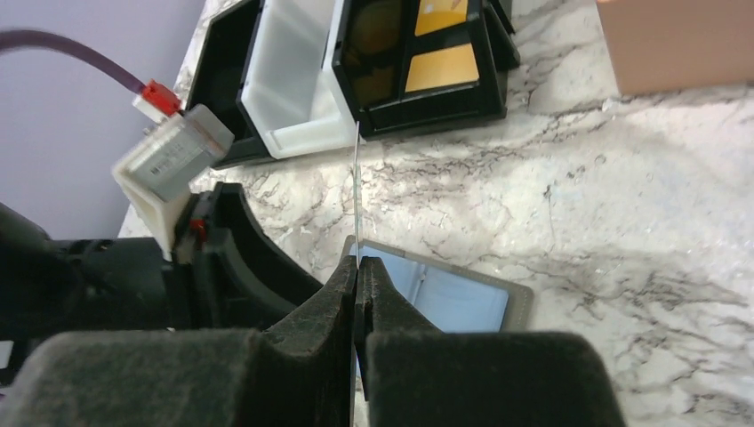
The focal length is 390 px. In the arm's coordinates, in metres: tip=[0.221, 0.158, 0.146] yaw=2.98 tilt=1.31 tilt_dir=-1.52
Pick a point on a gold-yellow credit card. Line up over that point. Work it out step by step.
Gold-yellow credit card: at (438, 21)
Where the gripper would land: (488, 300)
Offset right in the picture: about -0.018 m
Offset up in the picture: about 0.245 m
Picture right, in the arm's axes = (cos(yaw), sin(yaw)) = (cos(2.98), sin(2.98)) = (-0.987, 0.161)
Picture up, in the arm's axes = (-sin(yaw), cos(yaw)) = (-0.161, -0.987)
Move = offset right * picture right + offset up * picture up = -0.018 * (-0.987, 0.161) + 0.245 * (-0.161, -0.987) = (-0.022, -0.245) m
New position = tip + move = (0.221, 0.158) + (-0.022, -0.245) = (0.199, -0.087) m
Length of the move = sqrt((-0.022)^2 + (-0.245)^2) = 0.246 m
Lined up to begin with (within 0.02 m)? 0.246 >= 0.02, so no
